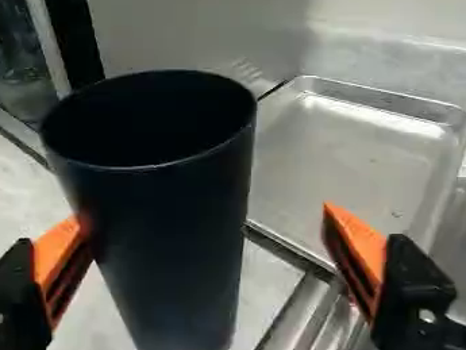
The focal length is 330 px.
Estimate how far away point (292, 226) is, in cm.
28.9
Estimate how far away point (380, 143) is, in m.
0.399
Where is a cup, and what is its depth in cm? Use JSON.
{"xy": [150, 149], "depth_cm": 19.1}
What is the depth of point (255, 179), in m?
0.349
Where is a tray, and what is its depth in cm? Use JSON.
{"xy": [373, 152], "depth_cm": 38.5}
